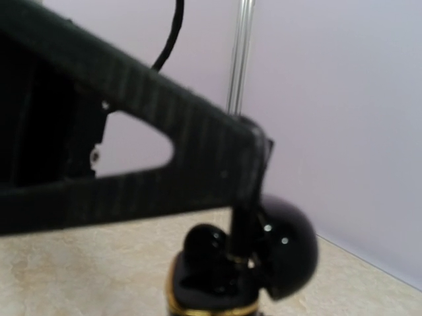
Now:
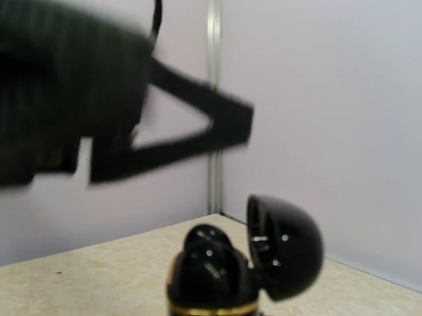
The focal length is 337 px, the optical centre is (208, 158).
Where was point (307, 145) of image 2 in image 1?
[330, 127]
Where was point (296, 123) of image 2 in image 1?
[321, 103]
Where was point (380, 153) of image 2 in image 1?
[404, 145]
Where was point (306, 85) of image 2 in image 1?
[336, 65]
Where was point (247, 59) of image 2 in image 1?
[278, 30]
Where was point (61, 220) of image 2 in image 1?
hidden
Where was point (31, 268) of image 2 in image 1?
hidden
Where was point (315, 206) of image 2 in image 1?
[329, 191]
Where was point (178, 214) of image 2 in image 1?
hidden
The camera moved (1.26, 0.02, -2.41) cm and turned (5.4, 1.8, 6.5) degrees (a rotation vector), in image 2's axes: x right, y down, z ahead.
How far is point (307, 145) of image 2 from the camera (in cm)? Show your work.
Match in image 1: (330, 127)
Lens distortion: too large to triangulate
Depth by eye ≈ 75.3 cm
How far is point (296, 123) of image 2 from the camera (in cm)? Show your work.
Match in image 1: (321, 103)
Lens distortion: too large to triangulate
Depth by eye ≈ 76.9 cm
